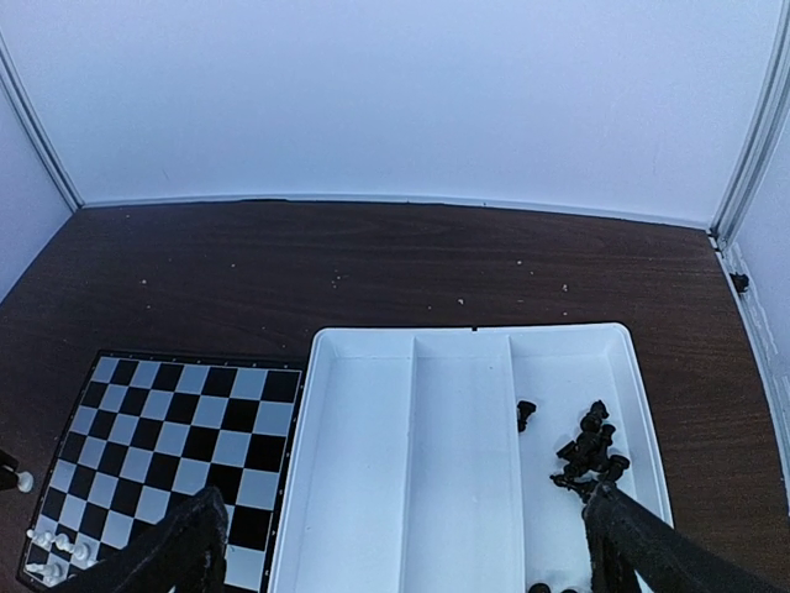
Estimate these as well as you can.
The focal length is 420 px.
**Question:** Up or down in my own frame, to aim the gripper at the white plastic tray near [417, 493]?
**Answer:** down

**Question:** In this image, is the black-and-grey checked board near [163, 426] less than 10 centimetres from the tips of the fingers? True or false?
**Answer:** false

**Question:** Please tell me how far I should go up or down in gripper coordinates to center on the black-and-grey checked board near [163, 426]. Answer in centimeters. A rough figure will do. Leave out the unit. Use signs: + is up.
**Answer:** -16

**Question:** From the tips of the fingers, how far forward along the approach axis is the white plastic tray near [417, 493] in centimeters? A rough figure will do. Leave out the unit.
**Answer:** 14

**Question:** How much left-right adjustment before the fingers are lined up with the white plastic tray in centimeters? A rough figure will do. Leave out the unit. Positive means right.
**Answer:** 1

